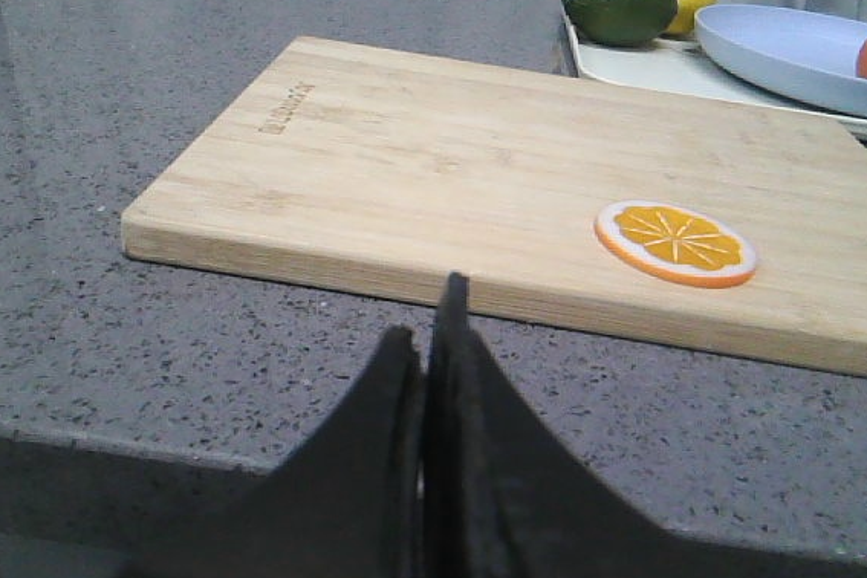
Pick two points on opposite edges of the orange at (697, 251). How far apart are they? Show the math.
Physical size ≈ 5.8 cm
Endpoints: (596, 217), (754, 270)
Size in the image = √((754 - 596)² + (270 - 217)²) = 167 px
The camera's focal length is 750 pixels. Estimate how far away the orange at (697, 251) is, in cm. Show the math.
Depth = focal length × physical size / size in the image = 750 × 5.8 / 167 = 26.0 cm
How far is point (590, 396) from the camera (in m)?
0.225
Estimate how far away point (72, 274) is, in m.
0.247
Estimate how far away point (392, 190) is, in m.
0.294
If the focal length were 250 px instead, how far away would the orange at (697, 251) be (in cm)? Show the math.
Depth = focal length × physical size / size in the image = 250 × 5.8 / 167 = 8.7 cm
